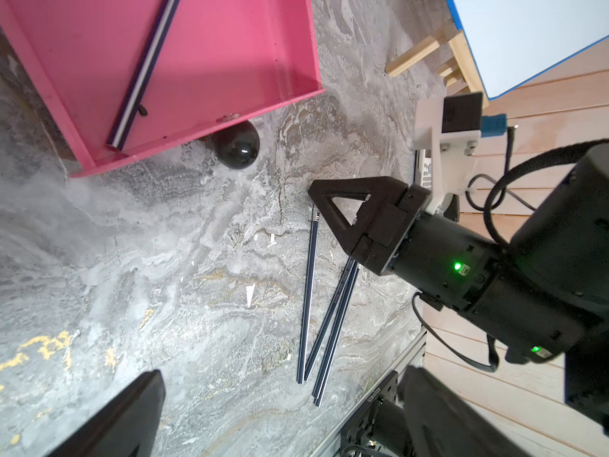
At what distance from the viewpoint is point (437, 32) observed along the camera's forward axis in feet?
1.06

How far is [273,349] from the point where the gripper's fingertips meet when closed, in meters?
0.16

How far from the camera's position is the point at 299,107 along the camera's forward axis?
0.24m

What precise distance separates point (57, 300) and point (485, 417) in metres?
0.82

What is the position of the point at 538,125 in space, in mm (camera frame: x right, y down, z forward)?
(451, -188, 545)

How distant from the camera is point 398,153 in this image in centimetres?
42.7

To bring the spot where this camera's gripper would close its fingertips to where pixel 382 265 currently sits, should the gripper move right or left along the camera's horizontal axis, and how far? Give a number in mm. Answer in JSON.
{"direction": "right", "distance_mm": 64}

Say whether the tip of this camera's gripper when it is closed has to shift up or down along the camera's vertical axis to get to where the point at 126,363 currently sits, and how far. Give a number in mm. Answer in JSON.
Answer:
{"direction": "down", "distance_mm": 24}

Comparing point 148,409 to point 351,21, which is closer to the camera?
point 148,409

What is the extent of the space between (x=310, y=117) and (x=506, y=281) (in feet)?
0.64

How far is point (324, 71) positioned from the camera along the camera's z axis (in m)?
0.26

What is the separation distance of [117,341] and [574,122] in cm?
74.9

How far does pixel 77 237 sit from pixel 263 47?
16.6 centimetres

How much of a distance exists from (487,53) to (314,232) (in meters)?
0.33

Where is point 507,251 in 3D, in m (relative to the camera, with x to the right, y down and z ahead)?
(0.128, 0.014, 0.175)

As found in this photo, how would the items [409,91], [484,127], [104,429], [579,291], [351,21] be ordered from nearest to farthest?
[104,429] < [579,291] < [484,127] < [351,21] < [409,91]

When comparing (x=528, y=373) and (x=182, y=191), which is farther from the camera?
(x=528, y=373)

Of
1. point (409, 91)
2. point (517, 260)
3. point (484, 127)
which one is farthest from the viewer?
point (409, 91)

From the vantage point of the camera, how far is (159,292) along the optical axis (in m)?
0.16

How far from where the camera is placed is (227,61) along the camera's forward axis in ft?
0.55

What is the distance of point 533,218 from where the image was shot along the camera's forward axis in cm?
15.8

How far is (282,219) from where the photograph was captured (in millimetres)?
236

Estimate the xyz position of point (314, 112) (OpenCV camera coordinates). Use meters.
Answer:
(0.009, -0.106, 0.256)

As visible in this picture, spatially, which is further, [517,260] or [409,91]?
[409,91]

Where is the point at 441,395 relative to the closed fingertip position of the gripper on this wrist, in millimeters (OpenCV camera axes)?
(49, -6, -15)

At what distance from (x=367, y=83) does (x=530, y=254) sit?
0.842ft

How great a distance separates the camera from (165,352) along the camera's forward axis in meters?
0.16
